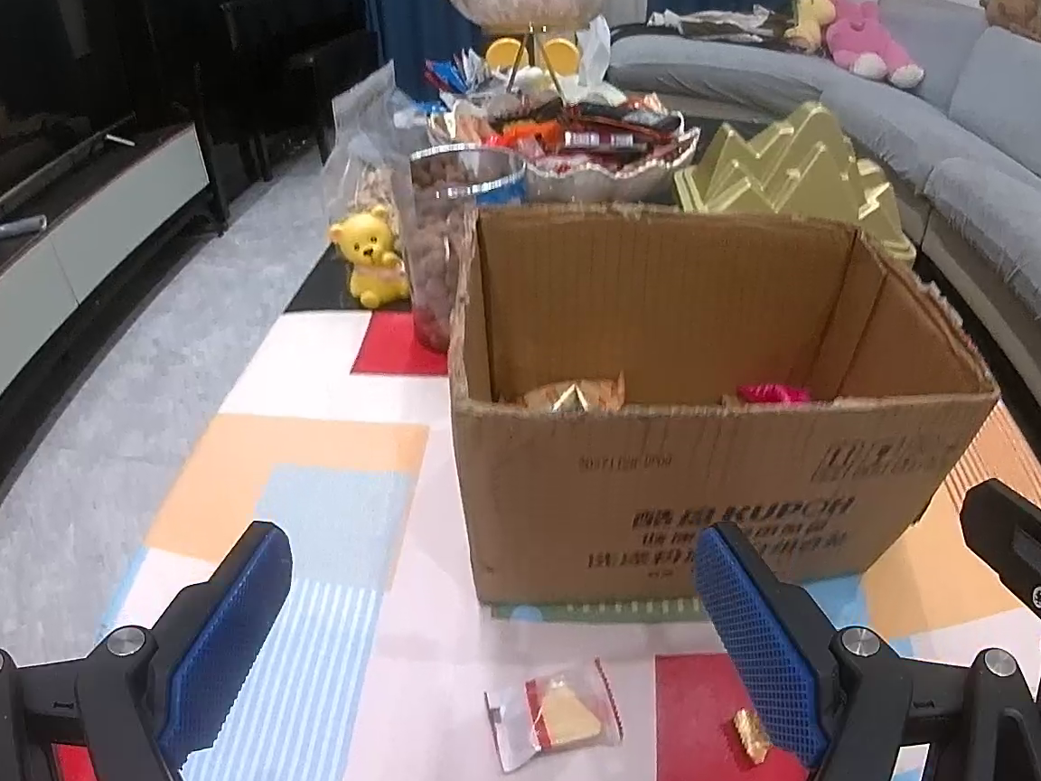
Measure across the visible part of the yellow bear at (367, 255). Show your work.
Actual size ≈ 8.6 cm
Opposite edges: (355, 213), (383, 304)
Apparent size = √((383 - 355)² + (304 - 213)²) = 95 px
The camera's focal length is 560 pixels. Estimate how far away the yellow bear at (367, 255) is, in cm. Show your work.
Distance = focal length × actual size / apparent size = 560 × 8.6 / 95 = 50.7 cm
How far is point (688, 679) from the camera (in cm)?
23.7
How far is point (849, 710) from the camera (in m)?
0.054
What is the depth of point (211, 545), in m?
0.310
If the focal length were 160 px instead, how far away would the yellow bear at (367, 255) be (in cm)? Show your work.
Distance = focal length × actual size / apparent size = 160 × 8.6 / 95 = 14.5 cm
